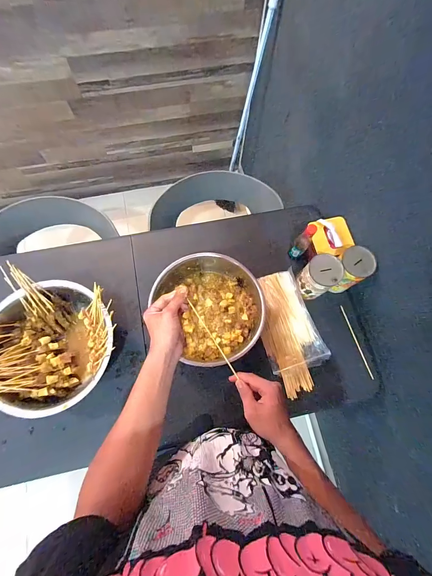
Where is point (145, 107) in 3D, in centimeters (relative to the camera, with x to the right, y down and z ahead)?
(-32.6, -83.7, 125.8)

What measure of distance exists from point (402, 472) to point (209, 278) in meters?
0.685

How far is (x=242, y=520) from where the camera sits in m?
0.282

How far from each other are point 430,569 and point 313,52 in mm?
1318

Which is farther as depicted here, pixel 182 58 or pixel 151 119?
pixel 151 119

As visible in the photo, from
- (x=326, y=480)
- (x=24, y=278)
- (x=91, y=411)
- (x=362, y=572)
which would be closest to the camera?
(x=362, y=572)

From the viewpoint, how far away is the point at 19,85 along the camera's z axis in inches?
42.98

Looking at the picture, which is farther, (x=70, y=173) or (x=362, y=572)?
(x=70, y=173)

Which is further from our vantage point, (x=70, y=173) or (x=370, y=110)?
(x=70, y=173)

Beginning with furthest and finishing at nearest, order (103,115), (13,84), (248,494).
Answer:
(103,115) > (13,84) > (248,494)

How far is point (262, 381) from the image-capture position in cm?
45.1

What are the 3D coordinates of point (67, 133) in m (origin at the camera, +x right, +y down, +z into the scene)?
(-0.710, -0.739, 1.295)

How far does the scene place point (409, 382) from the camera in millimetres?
662

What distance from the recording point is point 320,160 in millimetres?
827

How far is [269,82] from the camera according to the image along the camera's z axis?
1.035m

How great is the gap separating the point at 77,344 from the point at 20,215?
0.465 meters

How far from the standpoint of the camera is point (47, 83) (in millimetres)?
1100

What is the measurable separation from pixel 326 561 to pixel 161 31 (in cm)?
142.9

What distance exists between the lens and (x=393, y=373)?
694mm

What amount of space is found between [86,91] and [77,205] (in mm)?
617

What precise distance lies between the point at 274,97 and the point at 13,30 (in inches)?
36.64

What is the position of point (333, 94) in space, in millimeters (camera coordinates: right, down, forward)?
(313, -517, 726)

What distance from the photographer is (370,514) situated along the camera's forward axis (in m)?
0.711
